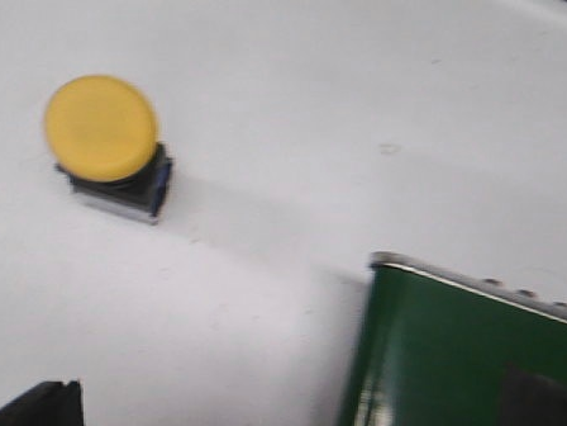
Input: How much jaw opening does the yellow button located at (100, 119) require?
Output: About 3.7 cm across.
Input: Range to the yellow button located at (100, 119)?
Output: 21.4 cm from the camera.
